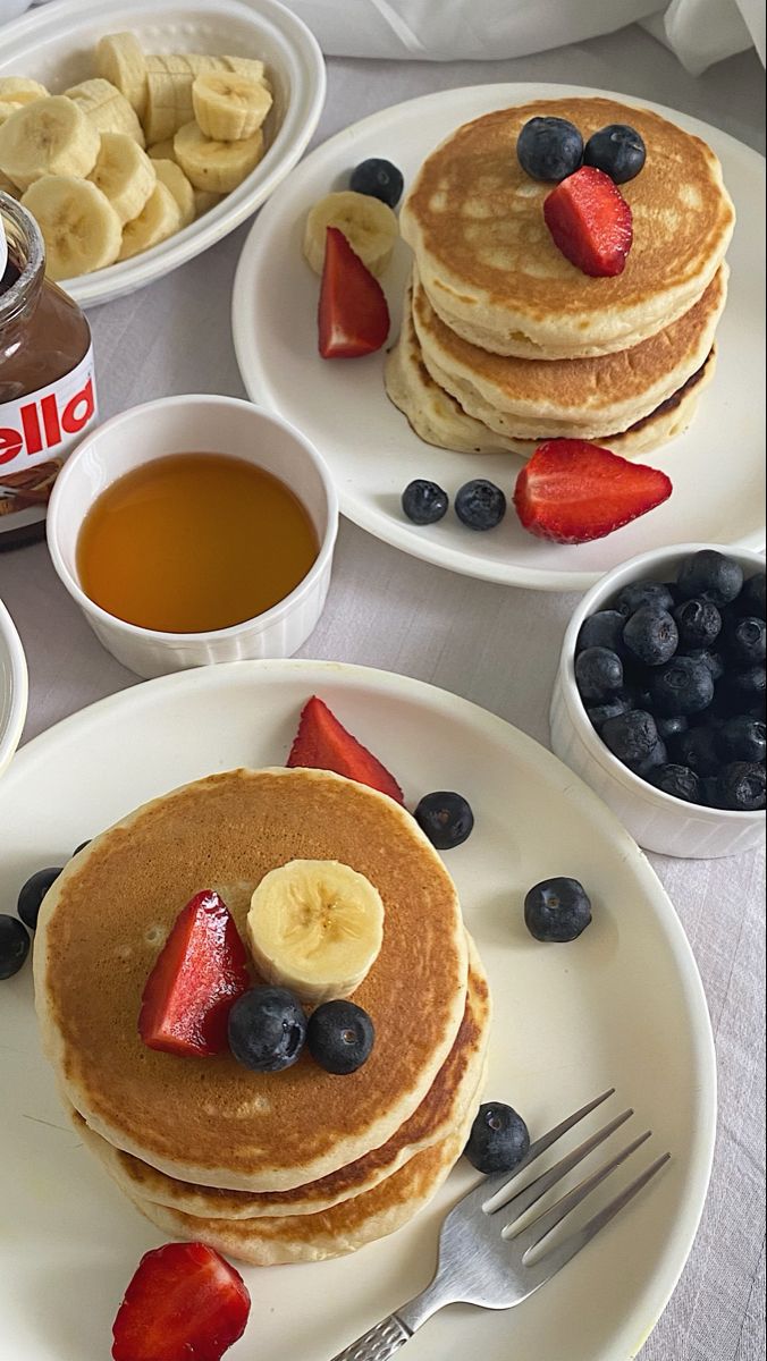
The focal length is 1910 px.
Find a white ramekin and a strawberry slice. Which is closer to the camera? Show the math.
White ramekin: at (195, 438), depth ≈ 53.8 cm
Strawberry slice: at (195, 980), depth ≈ 43.2 cm
Comparison: 43.2 < 53.8
Closer: strawberry slice
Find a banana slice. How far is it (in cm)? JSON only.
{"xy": [314, 928], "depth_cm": 43.6}
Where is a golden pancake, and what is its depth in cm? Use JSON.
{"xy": [218, 1090], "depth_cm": 43.6}
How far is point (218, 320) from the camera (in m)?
0.591
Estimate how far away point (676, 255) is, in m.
0.537
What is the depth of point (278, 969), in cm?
42.9
